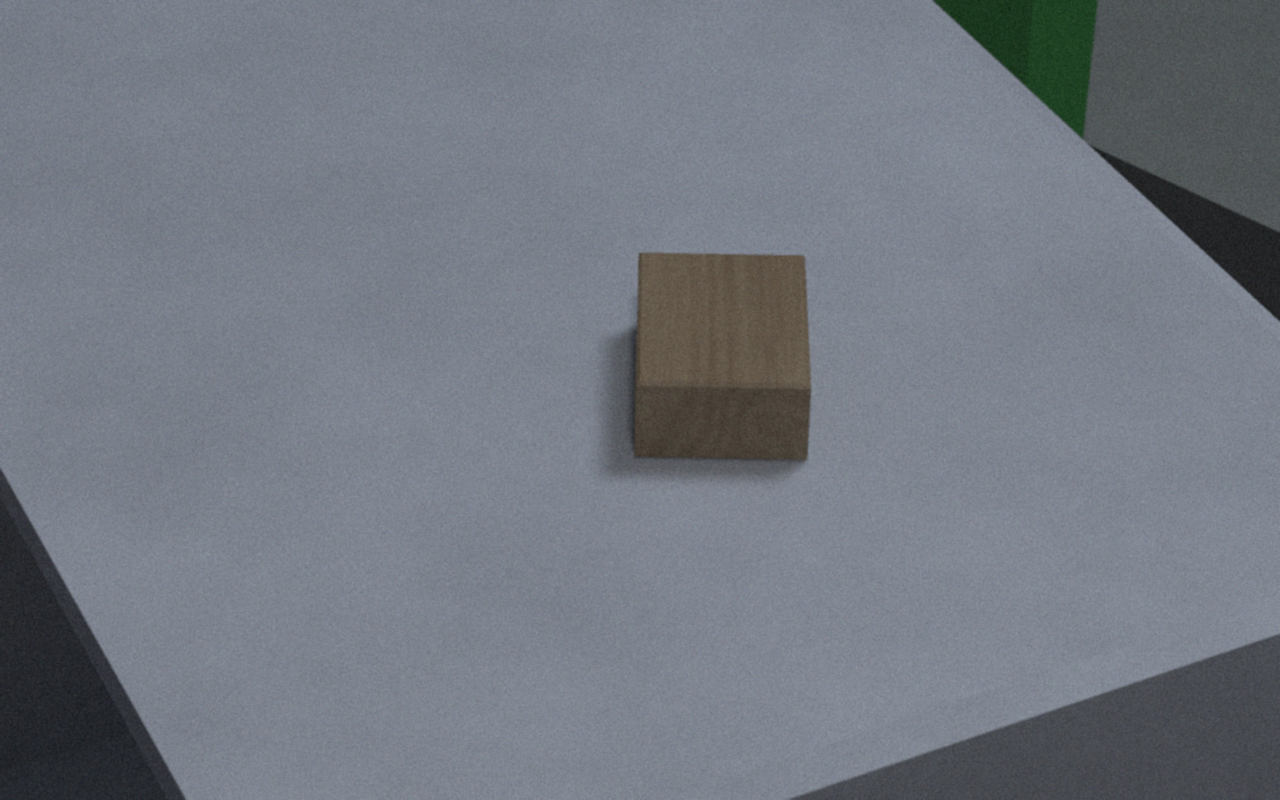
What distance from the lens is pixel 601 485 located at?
67.9 centimetres

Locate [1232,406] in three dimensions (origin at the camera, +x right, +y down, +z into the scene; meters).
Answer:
(0.118, 0.001, 0.702)

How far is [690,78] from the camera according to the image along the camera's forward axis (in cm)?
79.8

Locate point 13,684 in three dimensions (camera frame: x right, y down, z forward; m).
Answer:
(-0.168, 0.076, 0.943)

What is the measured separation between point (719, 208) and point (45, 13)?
0.570 ft

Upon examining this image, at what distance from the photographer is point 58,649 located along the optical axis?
94.3 cm

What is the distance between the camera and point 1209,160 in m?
2.589

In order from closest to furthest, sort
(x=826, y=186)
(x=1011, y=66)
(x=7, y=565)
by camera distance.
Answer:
(x=826, y=186) → (x=7, y=565) → (x=1011, y=66)

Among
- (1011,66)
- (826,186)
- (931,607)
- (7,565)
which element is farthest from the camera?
(1011,66)

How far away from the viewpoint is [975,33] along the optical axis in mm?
2089

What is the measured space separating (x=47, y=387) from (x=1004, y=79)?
9.24 inches

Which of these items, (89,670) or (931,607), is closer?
(931,607)

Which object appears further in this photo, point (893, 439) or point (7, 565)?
point (7, 565)

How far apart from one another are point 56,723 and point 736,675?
1.212ft

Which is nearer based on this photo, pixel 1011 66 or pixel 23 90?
pixel 23 90

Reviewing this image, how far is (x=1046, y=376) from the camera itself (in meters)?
0.709

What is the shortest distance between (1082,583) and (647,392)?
0.091m

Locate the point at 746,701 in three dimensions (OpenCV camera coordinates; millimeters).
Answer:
(19, 54, 629)

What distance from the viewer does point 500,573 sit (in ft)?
2.155

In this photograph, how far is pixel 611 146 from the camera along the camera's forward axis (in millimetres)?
775

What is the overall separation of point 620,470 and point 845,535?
0.047 m

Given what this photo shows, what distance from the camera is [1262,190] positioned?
100.71 inches

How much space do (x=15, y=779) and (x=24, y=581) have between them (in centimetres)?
6.4
